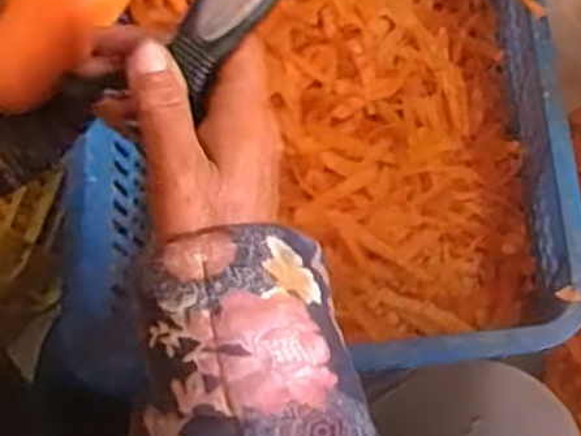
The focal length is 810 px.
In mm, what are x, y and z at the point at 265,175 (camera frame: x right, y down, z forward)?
(-10, -19, 364)

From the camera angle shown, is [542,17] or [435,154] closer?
[542,17]

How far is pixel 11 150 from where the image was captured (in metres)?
0.451

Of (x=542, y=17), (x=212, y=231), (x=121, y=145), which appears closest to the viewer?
(x=212, y=231)

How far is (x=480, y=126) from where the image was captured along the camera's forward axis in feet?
2.399

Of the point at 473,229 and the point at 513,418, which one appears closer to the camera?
the point at 513,418

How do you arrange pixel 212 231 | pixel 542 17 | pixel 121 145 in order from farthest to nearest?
pixel 121 145, pixel 542 17, pixel 212 231

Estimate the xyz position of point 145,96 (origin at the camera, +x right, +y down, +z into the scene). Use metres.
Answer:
(-0.058, -0.050, 0.348)

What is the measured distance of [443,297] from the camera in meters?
0.705

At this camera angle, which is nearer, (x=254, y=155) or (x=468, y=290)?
(x=254, y=155)

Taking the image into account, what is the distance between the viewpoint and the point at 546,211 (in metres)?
0.591

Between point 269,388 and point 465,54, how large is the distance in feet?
1.652

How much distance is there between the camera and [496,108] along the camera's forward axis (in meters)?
0.744

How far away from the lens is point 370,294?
2.354 feet

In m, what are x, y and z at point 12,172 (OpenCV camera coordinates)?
(-0.141, -0.024, 0.453)

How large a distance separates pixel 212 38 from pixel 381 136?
1.307 ft

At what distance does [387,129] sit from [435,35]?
4.05 inches

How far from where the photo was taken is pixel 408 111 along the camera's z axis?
741 millimetres

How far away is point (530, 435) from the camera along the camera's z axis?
1.208 feet

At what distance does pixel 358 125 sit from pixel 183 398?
1.421 feet

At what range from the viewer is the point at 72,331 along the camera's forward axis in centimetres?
63.0

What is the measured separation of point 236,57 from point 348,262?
37.6 centimetres

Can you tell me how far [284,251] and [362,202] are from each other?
37.1 cm
